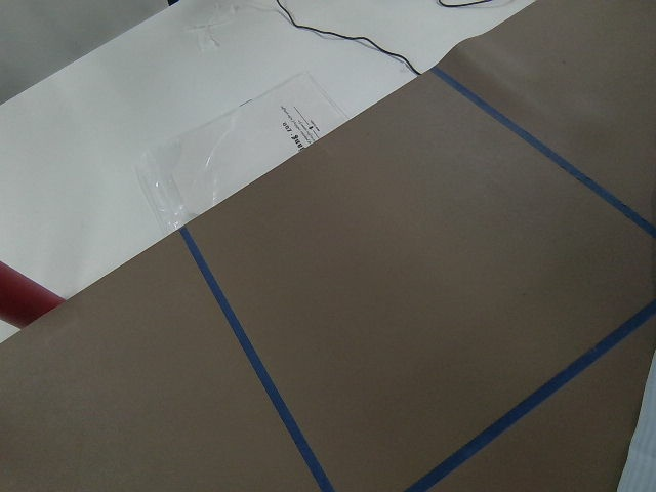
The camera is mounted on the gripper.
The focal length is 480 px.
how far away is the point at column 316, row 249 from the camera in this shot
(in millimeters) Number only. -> 549
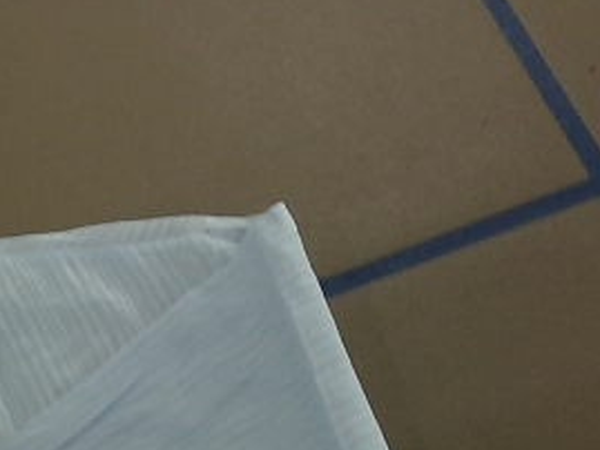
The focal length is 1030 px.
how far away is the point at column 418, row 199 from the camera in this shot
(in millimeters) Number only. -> 490
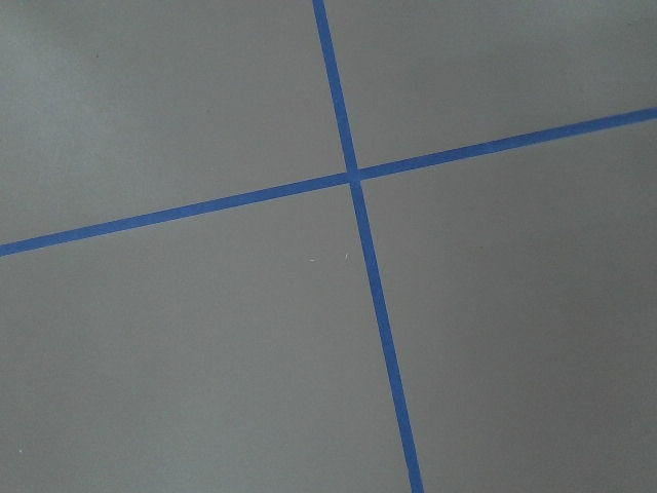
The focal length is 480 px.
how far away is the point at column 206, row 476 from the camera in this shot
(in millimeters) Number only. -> 417
